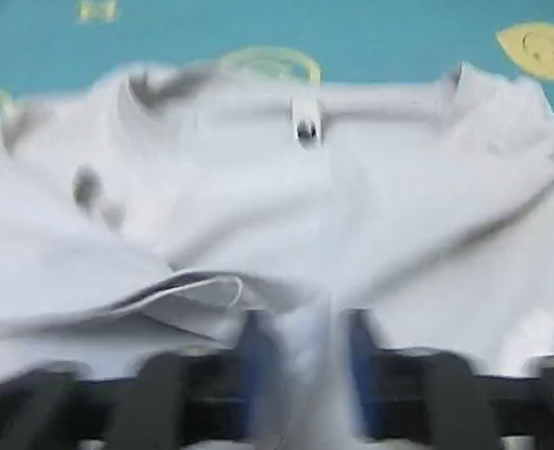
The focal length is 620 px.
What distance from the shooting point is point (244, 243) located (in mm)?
216

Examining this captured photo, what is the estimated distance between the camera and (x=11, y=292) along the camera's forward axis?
0.179 metres

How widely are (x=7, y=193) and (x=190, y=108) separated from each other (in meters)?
0.139

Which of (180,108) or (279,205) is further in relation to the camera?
(180,108)

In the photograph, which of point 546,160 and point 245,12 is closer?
point 546,160

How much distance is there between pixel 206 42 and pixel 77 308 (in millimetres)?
319

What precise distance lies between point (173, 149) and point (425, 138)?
5.00 inches

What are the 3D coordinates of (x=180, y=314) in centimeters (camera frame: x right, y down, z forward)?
(-2.7, 2.5, 17.2)

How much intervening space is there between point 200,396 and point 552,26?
1.536 feet

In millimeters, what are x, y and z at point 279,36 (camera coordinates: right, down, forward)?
(1, -138, 443)

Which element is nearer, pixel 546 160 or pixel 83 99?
pixel 546 160

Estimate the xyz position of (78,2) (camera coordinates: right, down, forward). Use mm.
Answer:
(-191, -208, 547)

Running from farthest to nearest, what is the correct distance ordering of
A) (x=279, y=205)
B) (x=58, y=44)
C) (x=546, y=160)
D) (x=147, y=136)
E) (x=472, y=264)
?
(x=58, y=44) > (x=147, y=136) > (x=546, y=160) > (x=279, y=205) > (x=472, y=264)

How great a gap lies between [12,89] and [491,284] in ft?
1.197

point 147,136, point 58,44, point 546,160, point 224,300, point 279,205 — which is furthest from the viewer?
point 58,44

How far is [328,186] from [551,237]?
0.303ft

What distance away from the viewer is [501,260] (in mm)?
205

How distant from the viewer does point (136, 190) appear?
25.7 cm

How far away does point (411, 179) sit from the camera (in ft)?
0.842

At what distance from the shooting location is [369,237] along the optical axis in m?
0.213

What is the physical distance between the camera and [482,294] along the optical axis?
193mm

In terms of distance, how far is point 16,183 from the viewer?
0.237 metres

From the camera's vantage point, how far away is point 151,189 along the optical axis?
259 millimetres
